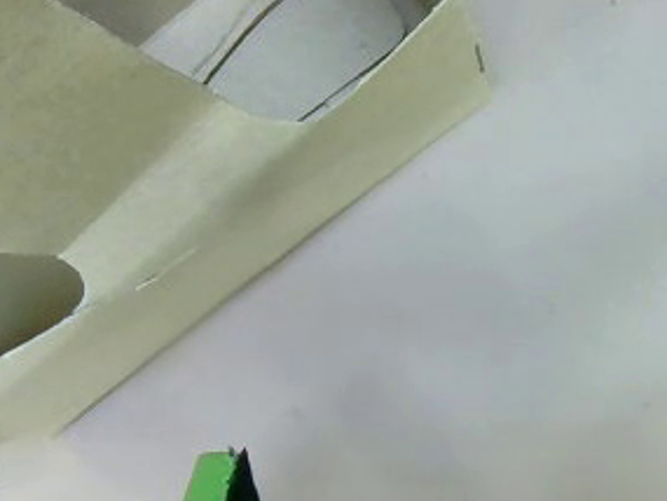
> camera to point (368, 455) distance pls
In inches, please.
Maybe 9.5 inches.
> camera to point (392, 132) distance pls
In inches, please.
Maybe 8.4 inches.
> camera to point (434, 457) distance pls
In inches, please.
Maybe 9.3 inches.
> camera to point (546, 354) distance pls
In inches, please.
Maybe 9.0 inches.
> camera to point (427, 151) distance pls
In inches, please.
Maybe 9.5 inches.
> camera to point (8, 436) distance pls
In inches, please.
Maybe 10.1 inches.
